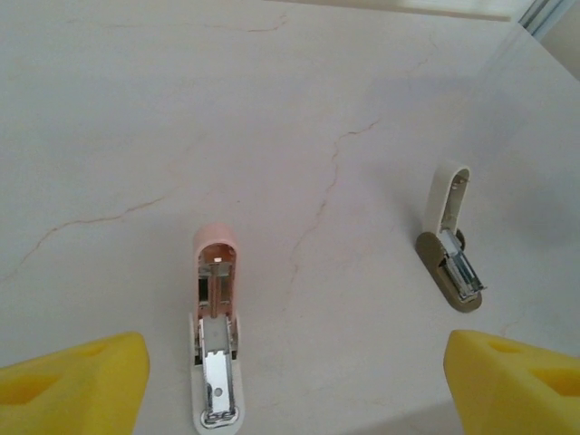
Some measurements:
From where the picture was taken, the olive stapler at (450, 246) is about 0.267 m away.
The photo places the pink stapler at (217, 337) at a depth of 0.194 m.
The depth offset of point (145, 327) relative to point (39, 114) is -0.061 m.
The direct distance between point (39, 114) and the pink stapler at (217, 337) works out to 0.220 m.
